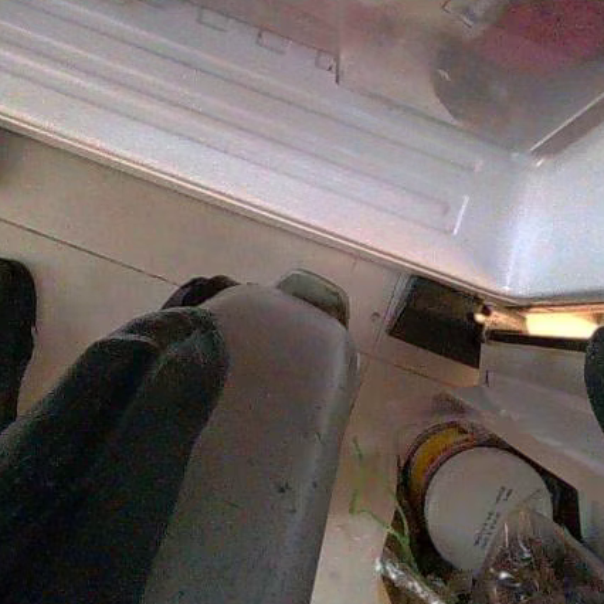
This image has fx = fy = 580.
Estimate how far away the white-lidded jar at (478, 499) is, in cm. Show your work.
Real size ≈ 7.3 cm
Edge pixels: (449, 458), (499, 528)
Apparent size = sqrt((499 - 449)^2 + (528 - 458)^2) = 86 px
Distance = focal length * real size / apparent size = 580 * 7.3 / 86 = 49.2 cm
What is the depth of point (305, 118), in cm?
47.0
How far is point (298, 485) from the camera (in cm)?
11.7
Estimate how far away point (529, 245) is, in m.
0.465
